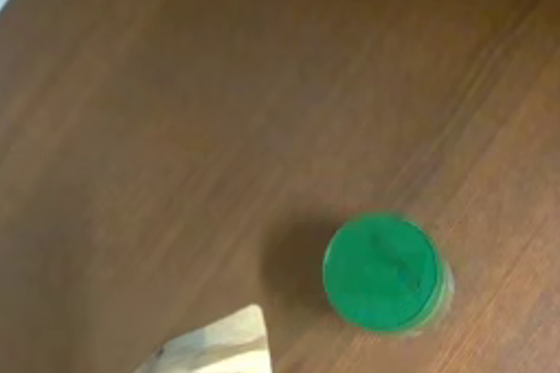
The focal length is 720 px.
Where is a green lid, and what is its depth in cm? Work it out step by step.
Position in the image: (383, 268)
Opposite edges: (323, 273), (444, 273)
Span in the image = 444 - 323 = 121 px
Physical span ≈ 6.7 cm
Depth = focal length * physical span / span in the image = 720 * 6.7 / 121 = 39.9 cm
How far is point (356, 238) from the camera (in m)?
0.409
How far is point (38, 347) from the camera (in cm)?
54.3
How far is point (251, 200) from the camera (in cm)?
52.7
